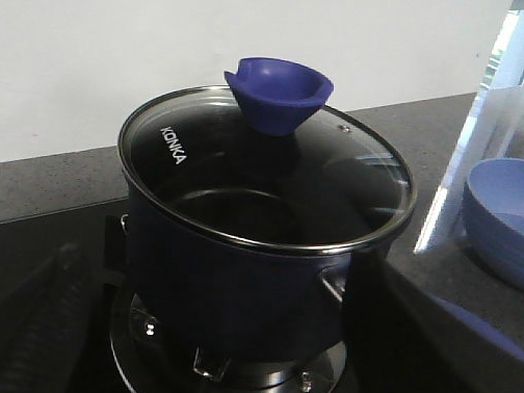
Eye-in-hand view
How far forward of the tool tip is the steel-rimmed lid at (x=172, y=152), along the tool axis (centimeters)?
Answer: 16.4 centimeters
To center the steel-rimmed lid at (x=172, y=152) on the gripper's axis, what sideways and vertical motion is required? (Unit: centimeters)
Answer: 2.5 centimeters left and 3.5 centimeters down
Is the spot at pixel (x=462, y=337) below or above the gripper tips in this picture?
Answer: below
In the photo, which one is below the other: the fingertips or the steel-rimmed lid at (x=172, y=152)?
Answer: the fingertips
